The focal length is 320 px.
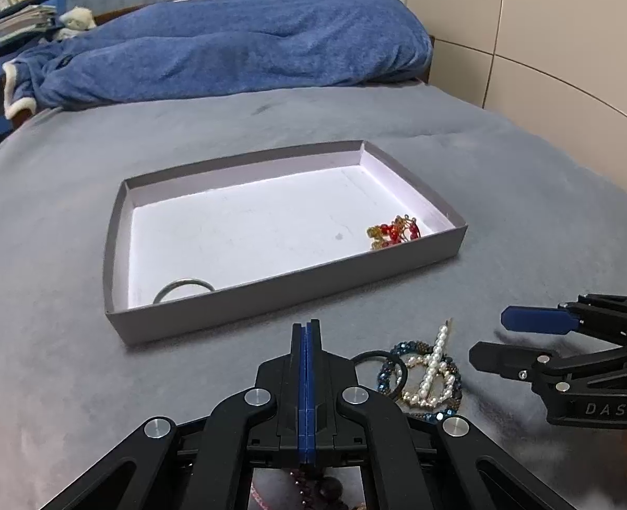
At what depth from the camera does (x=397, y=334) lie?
0.214 metres

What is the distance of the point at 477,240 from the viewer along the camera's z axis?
30.5 cm

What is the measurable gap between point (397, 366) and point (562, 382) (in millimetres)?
108

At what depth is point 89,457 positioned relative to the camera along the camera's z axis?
12.6cm

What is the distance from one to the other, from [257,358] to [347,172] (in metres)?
0.266

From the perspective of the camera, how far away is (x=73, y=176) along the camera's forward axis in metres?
0.378

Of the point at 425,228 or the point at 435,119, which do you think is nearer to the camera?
the point at 425,228

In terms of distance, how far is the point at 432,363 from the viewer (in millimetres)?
189

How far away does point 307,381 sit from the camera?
8.6 cm

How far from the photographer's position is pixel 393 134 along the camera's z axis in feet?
1.761

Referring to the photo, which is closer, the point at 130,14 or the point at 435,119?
the point at 435,119

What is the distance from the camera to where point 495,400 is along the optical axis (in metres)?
0.172

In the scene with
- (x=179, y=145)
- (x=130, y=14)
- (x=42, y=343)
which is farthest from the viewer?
(x=130, y=14)

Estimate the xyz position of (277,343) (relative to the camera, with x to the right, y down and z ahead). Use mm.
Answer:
(-23, 58, 205)

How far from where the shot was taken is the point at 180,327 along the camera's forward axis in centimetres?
19.4

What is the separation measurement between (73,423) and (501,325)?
1.036ft

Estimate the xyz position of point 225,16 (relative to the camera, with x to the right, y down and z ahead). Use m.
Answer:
(-0.291, -0.798, 0.829)

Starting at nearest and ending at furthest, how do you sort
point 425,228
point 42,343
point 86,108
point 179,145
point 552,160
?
point 42,343 < point 425,228 < point 179,145 < point 552,160 < point 86,108

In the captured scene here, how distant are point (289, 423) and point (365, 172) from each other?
357 mm

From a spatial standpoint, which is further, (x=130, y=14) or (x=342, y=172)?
(x=130, y=14)

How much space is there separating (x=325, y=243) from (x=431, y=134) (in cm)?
42.0

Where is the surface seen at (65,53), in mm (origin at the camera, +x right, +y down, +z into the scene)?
(-862, -707, 696)

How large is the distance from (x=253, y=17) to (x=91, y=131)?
662 millimetres
